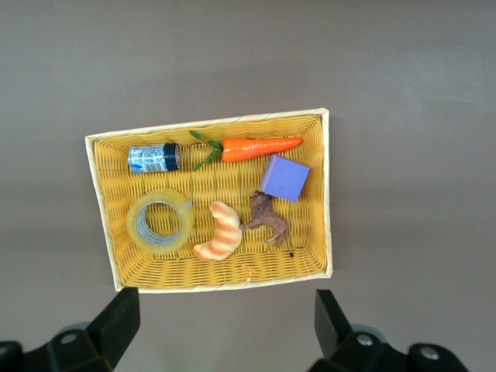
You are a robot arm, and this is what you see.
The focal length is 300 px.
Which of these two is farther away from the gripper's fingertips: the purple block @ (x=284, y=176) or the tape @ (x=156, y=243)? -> The tape
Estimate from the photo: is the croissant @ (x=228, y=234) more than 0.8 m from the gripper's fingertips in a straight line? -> No
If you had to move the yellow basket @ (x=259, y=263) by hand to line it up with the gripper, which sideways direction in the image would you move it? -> Left
